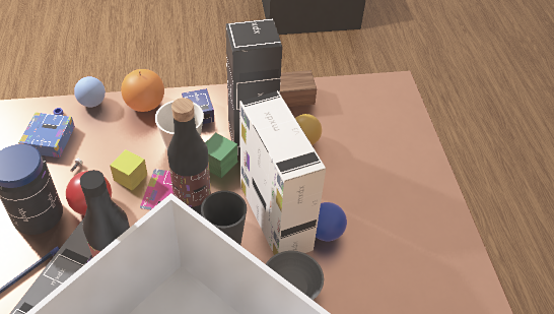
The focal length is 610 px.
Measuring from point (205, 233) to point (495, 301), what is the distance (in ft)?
1.452

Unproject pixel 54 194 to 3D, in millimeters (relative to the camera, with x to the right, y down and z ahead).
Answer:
(-346, 58, 920)

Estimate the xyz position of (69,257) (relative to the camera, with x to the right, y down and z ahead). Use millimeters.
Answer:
(-306, 148, 873)

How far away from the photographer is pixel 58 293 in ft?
2.267

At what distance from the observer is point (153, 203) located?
0.989 metres

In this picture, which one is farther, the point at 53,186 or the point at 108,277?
the point at 53,186

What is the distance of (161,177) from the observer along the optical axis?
102.7 cm

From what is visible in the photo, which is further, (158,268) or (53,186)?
(53,186)

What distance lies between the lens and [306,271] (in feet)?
2.978

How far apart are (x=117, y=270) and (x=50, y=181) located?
21.9cm

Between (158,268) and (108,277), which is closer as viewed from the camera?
(108,277)

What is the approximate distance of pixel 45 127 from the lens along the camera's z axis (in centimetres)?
105.6

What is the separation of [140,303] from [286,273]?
22.0cm

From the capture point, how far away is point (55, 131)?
1051 millimetres

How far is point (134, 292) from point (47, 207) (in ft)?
0.665

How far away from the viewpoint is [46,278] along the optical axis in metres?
0.849

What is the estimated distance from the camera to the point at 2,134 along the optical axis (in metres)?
1.078
